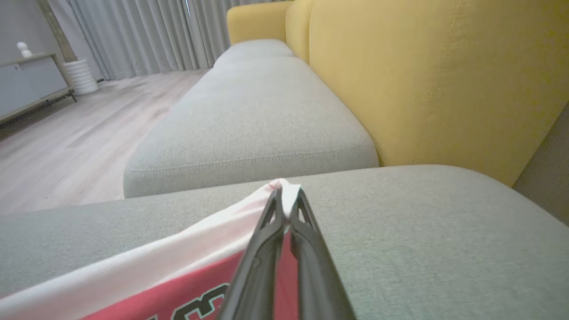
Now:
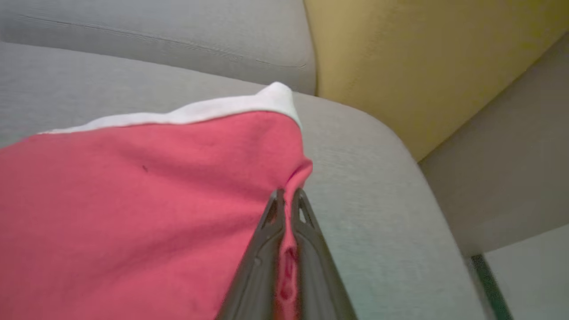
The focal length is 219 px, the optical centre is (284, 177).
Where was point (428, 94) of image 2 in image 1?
[499, 130]
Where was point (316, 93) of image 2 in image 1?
[381, 163]
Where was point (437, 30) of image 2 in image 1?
[487, 78]
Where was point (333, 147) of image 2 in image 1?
[444, 210]
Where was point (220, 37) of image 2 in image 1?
[290, 143]
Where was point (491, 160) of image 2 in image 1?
out of view
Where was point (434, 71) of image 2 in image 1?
[498, 110]
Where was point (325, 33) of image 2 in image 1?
[371, 110]
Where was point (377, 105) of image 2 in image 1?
[452, 155]
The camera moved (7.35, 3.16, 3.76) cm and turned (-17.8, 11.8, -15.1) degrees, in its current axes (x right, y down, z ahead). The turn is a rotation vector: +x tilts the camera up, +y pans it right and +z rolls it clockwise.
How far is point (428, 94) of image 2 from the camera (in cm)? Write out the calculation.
In image 1: (499, 130)
Lens distortion: too large to triangulate
Estimated depth: about 38.4 cm
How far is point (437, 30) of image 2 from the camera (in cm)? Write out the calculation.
In image 1: (487, 78)
Lens distortion: too large to triangulate
Estimated depth: about 29.8 cm
